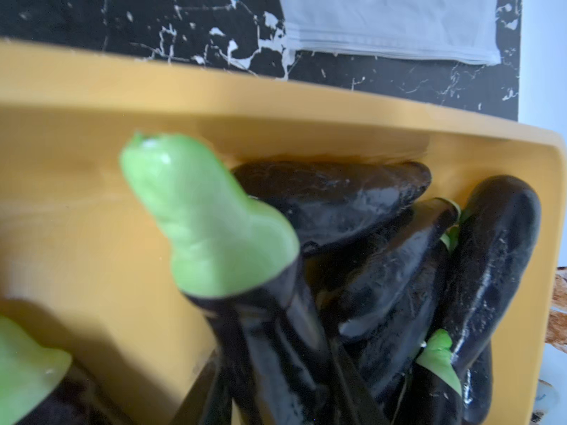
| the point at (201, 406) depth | 6 centimetres. |
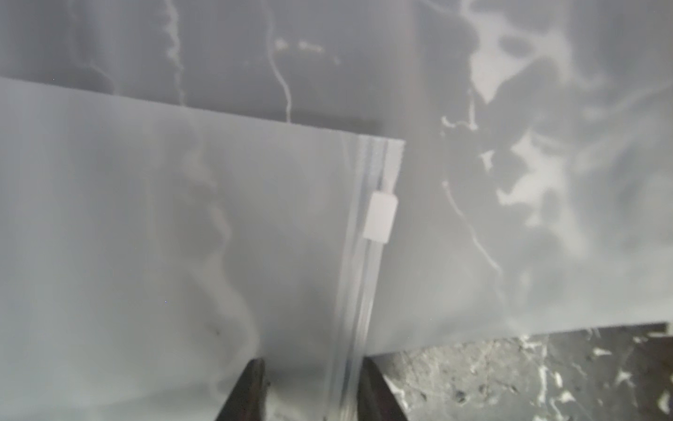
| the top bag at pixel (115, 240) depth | 9 centimetres. |
